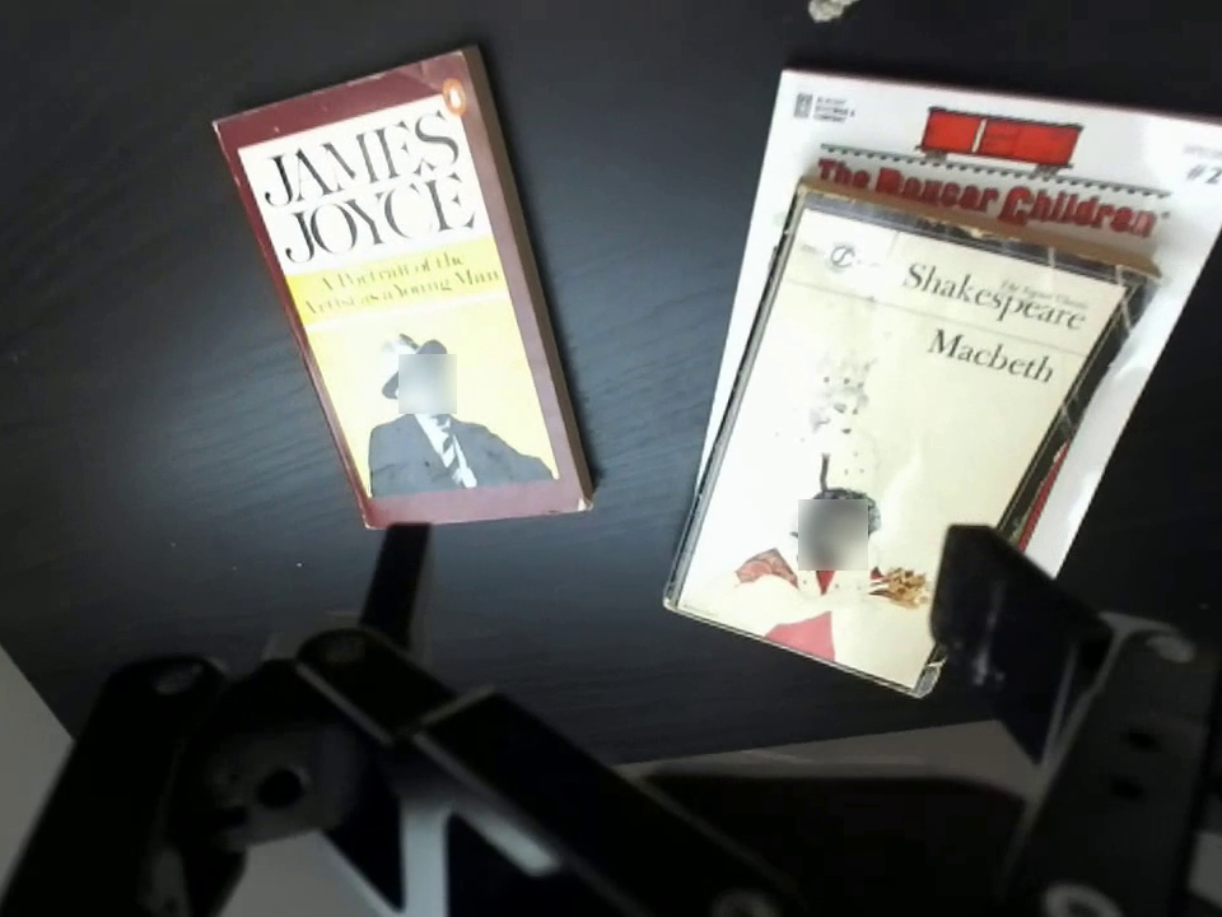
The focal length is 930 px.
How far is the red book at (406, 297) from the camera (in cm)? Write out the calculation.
True span ≈ 18.0 cm
Edges: (345, 84), (471, 519)
Apparent span = √((471 - 345)² + (519 - 84)²) = 453 px
Distance from the camera = focal length · true span / apparent span = 930 · 18.0 / 453 = 37.0 cm
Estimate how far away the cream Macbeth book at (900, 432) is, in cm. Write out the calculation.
True span ≈ 10.8 cm
Edges: (738, 378), (1048, 482)
Apparent span = √((1048 - 738)² + (482 - 378)²) = 327 px
Distance from the camera = focal length · true span / apparent span = 930 · 10.8 / 327 = 30.7 cm
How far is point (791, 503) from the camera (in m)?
0.35
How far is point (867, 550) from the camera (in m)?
0.35
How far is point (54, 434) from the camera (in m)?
0.47
